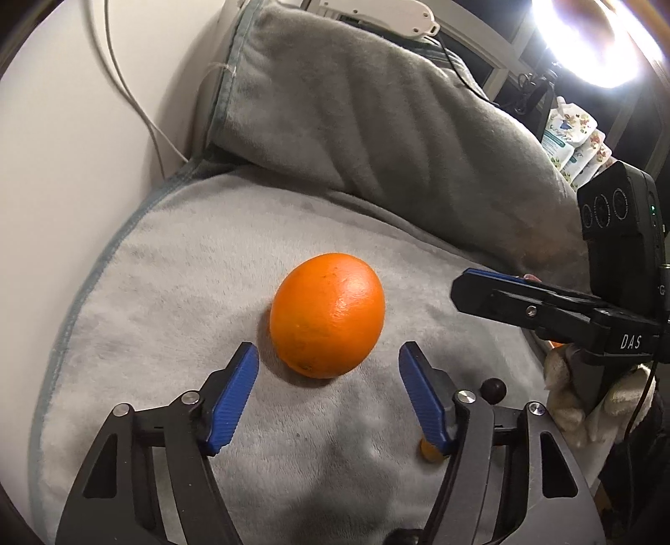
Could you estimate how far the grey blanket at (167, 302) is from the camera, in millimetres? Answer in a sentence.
The grey blanket at (167, 302) sits about 138 millimeters away.

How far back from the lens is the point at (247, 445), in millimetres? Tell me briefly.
105 millimeters or so.

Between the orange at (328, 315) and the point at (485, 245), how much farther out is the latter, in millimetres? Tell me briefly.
Around 198 millimeters deeper.

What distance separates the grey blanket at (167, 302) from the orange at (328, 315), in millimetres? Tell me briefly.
Looks like 103 millimeters.

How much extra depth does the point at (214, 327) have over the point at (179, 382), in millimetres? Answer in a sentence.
My estimate is 30 millimeters.

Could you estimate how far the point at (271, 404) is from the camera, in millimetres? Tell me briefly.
Approximately 126 millimeters.

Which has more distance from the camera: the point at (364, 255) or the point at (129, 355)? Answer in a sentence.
The point at (364, 255) sits farther back.

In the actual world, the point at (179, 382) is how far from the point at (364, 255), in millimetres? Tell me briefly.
Just about 188 millimeters.

